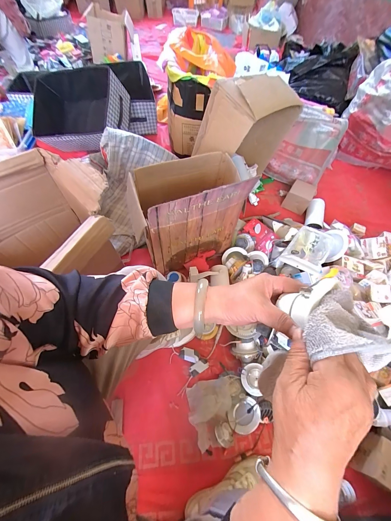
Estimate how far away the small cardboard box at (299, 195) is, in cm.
107.4
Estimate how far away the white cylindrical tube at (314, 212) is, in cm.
102.0
